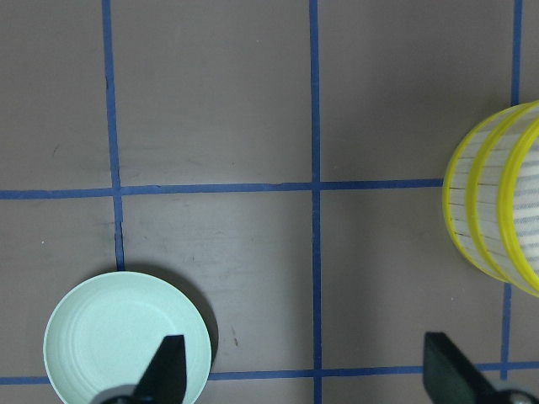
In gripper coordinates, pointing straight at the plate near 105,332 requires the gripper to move down.
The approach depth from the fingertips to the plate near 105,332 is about 12 inches.
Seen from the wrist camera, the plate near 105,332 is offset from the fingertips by 9 inches left.
